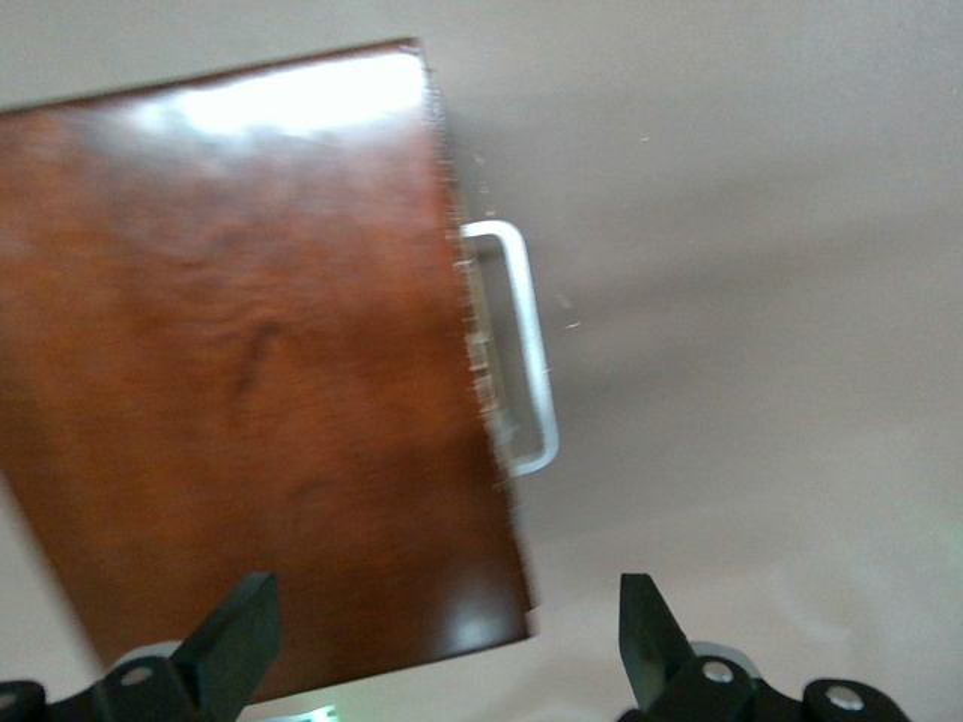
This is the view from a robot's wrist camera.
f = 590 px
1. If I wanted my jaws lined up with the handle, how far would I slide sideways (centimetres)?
right: 3.3
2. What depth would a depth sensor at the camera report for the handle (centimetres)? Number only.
49.2
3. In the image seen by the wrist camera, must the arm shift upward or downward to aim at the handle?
up
